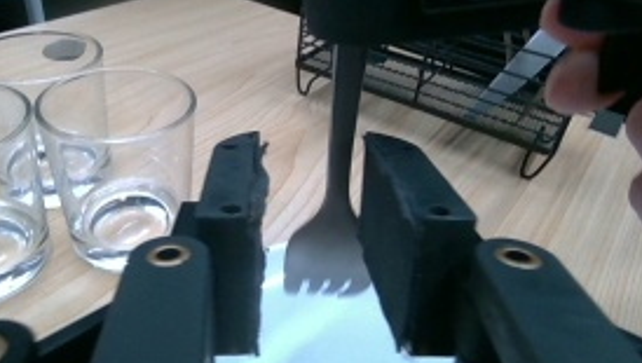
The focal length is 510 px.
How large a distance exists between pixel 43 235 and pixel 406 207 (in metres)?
0.206

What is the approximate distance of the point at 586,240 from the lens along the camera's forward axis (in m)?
0.326

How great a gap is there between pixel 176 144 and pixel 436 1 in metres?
0.175

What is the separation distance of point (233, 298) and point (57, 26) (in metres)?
0.502

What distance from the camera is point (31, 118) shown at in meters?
0.206

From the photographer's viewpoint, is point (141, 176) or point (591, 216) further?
point (591, 216)

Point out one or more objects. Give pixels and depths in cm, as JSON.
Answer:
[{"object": "metal fork", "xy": [329, 242], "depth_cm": 12.4}]

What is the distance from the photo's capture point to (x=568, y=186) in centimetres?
37.2

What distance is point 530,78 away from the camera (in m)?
0.347

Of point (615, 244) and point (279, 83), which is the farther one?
point (279, 83)

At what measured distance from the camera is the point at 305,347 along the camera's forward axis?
229 millimetres

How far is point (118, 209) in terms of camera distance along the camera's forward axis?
0.223 m

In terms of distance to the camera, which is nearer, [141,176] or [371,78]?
[141,176]

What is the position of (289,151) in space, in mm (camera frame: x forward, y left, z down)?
(364, 24, -22)

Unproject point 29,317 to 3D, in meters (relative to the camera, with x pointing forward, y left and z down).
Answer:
(0.224, 0.135, 0.063)

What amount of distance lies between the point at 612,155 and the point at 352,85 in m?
0.383

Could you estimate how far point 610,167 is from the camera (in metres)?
0.397

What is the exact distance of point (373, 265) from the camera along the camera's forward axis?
0.119 meters
